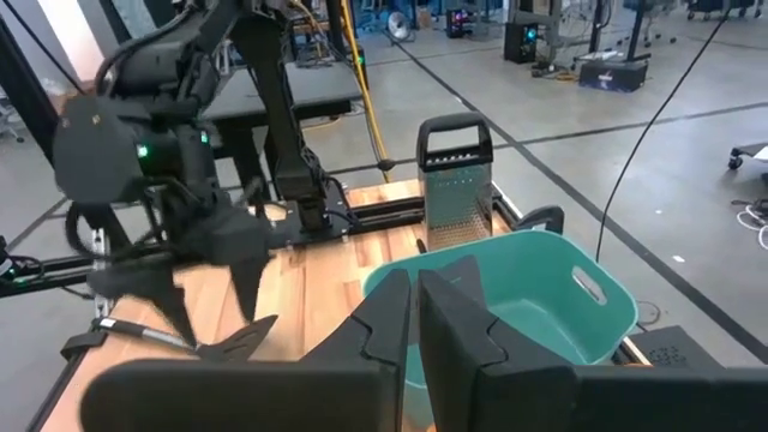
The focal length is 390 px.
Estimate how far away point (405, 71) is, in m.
5.400
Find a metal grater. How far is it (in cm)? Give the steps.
Position in the image: (454, 168)
Endpoints: (420, 184), (491, 177)
Size in pixels = √((491 - 420)² + (184 - 177)²) = 71 px
True size ≈ 11.3 cm
Distance from the camera = focal length × true size / size in pixels = 390 × 11.3 / 71 = 62.1 cm
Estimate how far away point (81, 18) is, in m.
4.580
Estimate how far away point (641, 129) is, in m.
3.044
